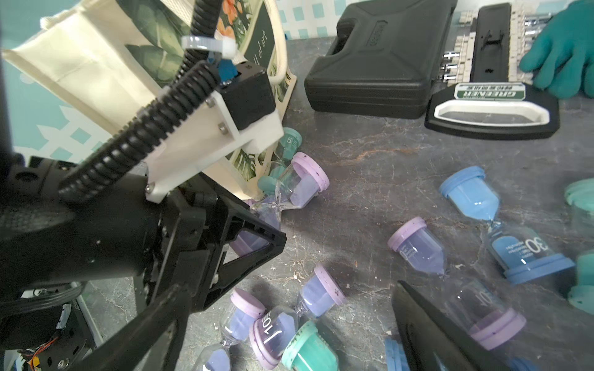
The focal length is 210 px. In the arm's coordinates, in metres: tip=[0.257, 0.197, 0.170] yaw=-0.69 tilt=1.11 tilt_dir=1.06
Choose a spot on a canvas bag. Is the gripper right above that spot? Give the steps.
Canvas bag: at (96, 74)
Going straight down, the gripper lands at: (346, 320)
Offset right in the image ≈ -0.189 m
Offset up in the image ≈ 0.186 m
Image right, in the arm's axes = (cos(yaw), sin(yaw)) = (cos(-0.69), sin(-0.69)) = (0.771, -0.637)
Image up, in the arm's axes = (-sin(yaw), cos(yaw)) = (0.637, 0.771)
Move = offset right × image right + offset up × image up = -0.189 × (0.771, -0.637) + 0.186 × (0.637, 0.771) = (-0.027, 0.264) m
New position = tip + move = (0.257, 0.197) + (-0.027, 0.264) = (0.230, 0.461) m
Distance to move = √((-0.027)² + 0.264²) = 0.265 m
Lined up (within 0.02 m)? 0.265 ≥ 0.02, so no
